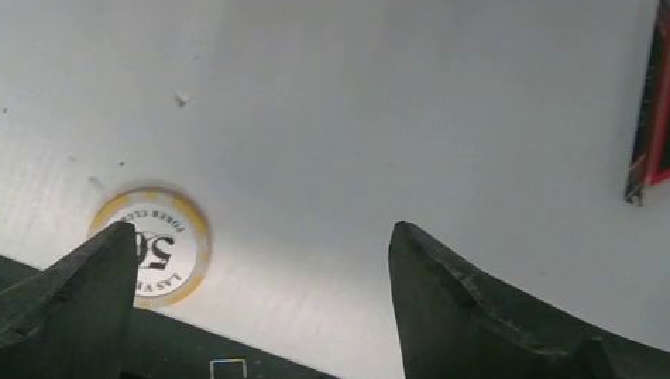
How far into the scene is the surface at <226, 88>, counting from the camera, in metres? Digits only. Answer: 0.186
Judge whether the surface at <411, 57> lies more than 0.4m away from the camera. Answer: No.
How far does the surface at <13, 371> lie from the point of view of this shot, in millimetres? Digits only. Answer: 73
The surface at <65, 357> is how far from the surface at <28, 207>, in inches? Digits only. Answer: 4.4
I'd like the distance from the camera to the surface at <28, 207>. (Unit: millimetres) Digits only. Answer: 186
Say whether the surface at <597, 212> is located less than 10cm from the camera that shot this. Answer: No.
